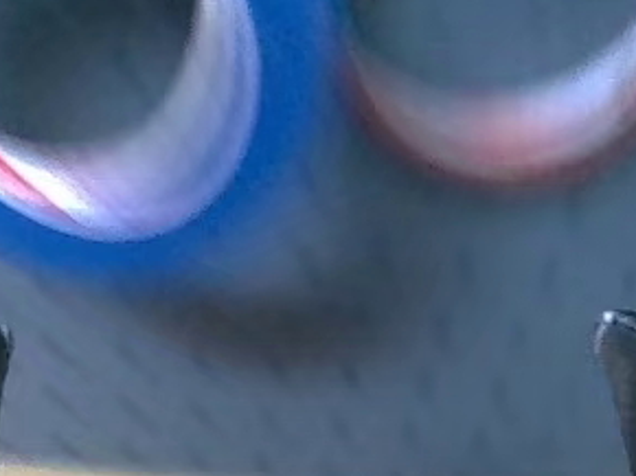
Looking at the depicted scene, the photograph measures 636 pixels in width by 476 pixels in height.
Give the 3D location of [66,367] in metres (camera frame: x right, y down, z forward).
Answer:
(-0.078, 0.040, 0.262)

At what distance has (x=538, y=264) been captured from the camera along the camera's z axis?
0.24 meters

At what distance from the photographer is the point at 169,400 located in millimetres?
273

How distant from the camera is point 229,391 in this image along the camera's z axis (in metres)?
0.27

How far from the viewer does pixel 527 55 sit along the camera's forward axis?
0.646 ft

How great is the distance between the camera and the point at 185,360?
10.31 inches

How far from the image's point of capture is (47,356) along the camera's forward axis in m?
0.26

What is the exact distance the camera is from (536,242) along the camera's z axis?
0.760ft

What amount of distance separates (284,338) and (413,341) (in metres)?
0.04

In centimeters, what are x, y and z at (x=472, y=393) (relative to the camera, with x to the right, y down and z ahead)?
(4.8, 4.9, 27.4)

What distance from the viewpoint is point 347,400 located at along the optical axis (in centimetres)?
27.5

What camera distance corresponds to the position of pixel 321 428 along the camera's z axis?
283mm

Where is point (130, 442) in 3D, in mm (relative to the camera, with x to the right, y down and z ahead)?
(-64, 69, 285)
